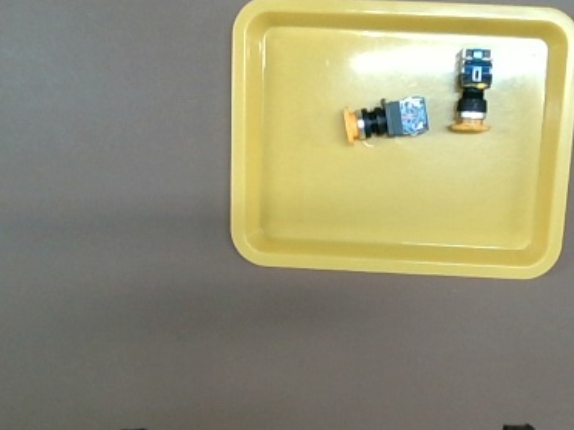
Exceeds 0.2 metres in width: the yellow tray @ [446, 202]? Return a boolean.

true

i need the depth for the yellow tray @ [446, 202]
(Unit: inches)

24.3

